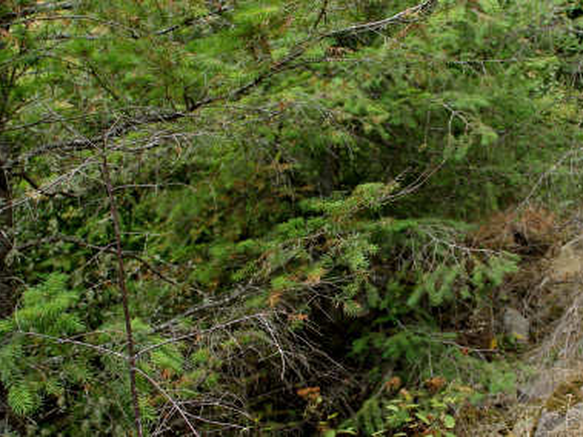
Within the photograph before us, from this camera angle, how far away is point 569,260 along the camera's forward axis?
7.68 meters

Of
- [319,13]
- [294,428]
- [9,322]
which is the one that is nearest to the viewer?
[9,322]

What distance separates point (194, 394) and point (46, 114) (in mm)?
1875

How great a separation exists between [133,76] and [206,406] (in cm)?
250

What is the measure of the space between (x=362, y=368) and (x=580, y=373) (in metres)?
1.86

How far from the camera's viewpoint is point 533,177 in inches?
258

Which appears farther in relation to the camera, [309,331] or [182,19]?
[309,331]

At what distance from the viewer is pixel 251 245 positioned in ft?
17.7

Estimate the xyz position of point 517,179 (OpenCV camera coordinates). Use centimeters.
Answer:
(199, -34, 652)

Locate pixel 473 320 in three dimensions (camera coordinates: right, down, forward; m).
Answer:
(1.76, 0.99, 7.21)

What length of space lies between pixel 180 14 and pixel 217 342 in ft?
6.75

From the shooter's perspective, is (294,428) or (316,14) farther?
(294,428)

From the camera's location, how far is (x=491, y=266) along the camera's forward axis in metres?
6.09

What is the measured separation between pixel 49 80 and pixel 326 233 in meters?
1.98

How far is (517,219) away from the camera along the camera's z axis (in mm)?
6694

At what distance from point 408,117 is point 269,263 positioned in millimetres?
1932

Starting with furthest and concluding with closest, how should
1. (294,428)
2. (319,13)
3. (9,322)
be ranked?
(294,428) → (319,13) → (9,322)

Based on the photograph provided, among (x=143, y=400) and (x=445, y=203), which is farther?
(x=445, y=203)

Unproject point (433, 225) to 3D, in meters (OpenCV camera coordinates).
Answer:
(1.19, 0.06, 6.28)

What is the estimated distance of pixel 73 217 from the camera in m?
6.61

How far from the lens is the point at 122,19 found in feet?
13.0

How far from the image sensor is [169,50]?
13.1 ft

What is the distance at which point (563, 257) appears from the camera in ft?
25.3
